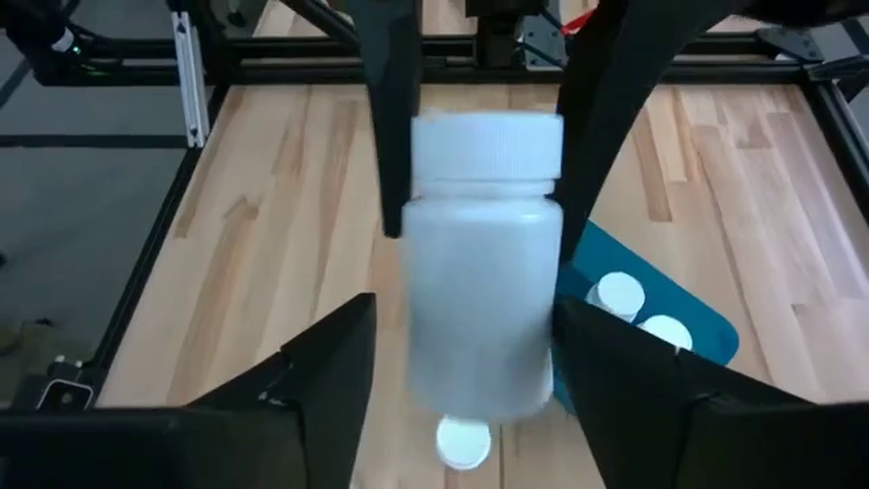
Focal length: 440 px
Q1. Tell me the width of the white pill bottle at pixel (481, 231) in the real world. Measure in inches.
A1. 1.4

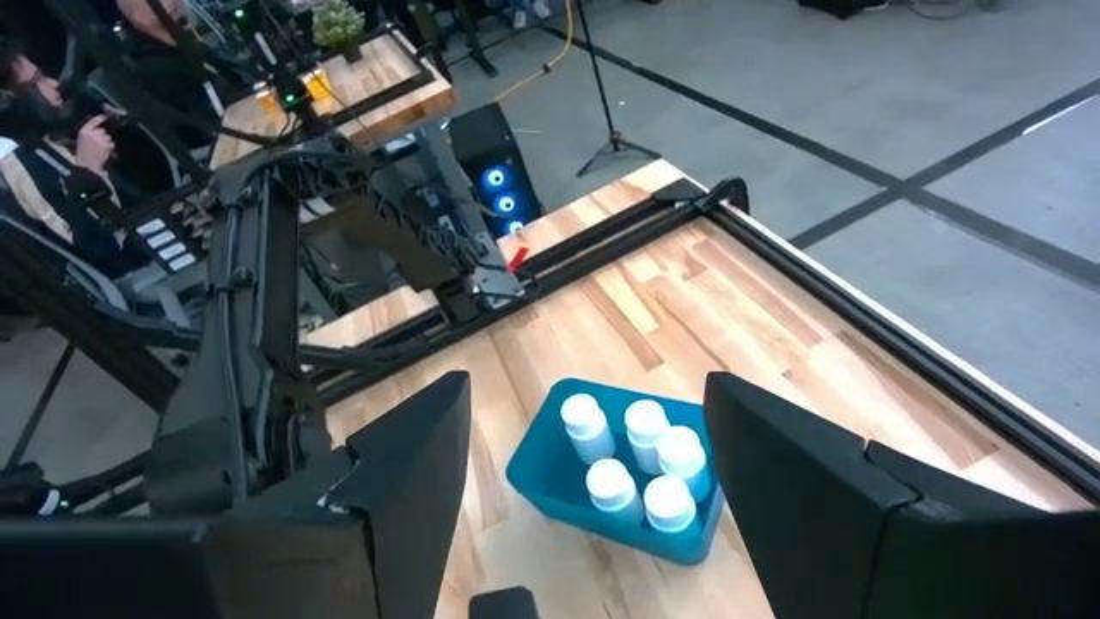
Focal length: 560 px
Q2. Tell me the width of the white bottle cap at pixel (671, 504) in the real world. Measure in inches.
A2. 1.5

